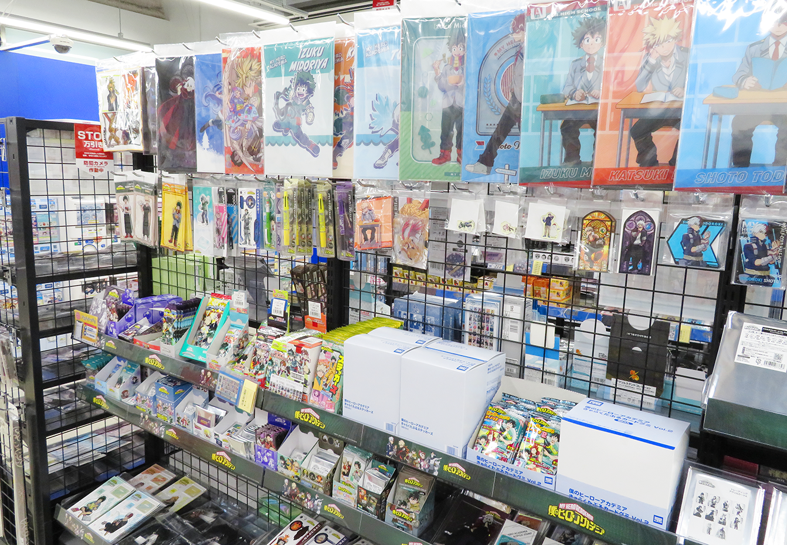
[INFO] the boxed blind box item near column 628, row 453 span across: 0.7ft.
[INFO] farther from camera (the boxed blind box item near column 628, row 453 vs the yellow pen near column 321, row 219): The yellow pen.
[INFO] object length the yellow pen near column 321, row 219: 0.4ft.
